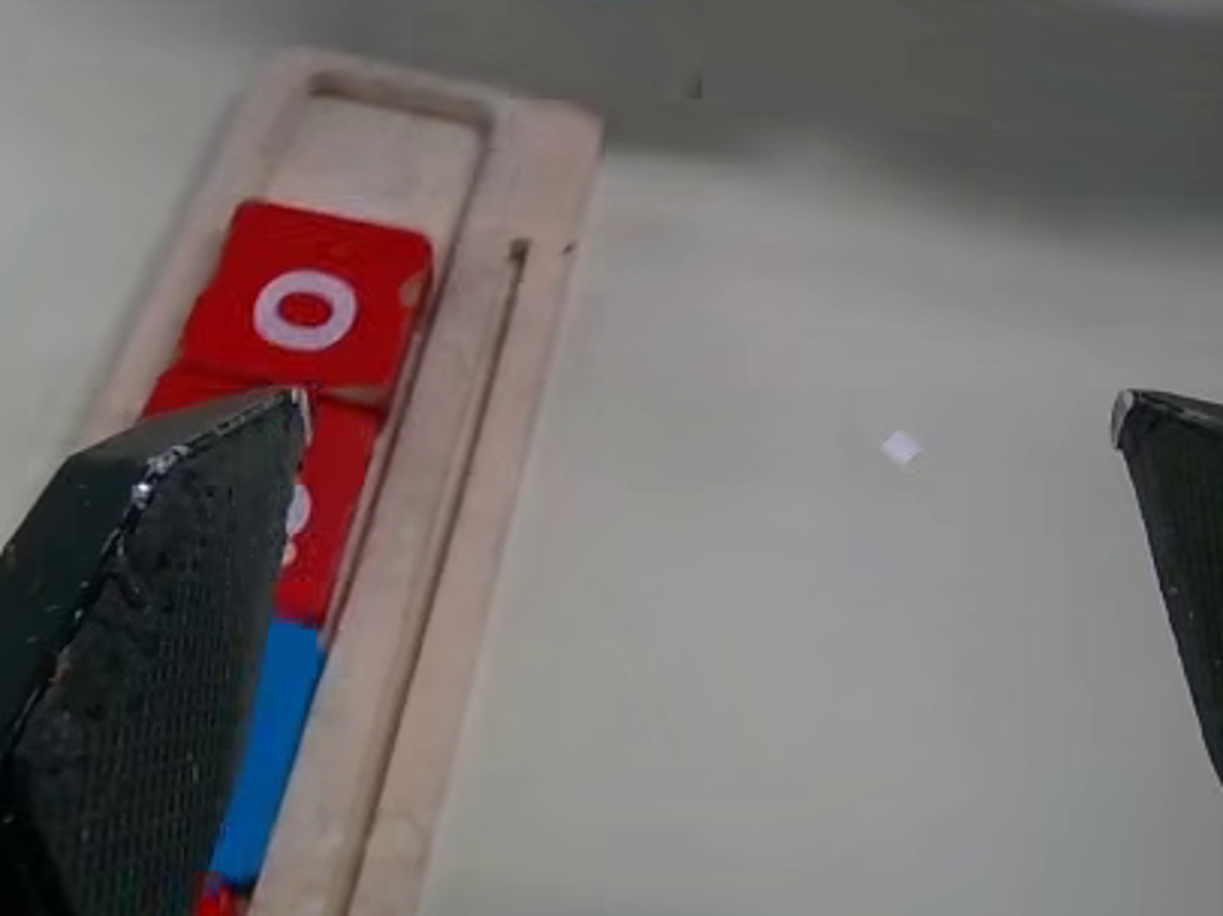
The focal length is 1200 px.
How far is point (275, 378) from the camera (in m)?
0.169
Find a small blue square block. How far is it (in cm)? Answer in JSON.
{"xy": [293, 664], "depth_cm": 14.9}
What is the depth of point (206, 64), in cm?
20.6
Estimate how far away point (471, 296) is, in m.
0.186
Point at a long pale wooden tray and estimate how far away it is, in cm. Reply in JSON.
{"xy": [474, 167], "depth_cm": 20.0}
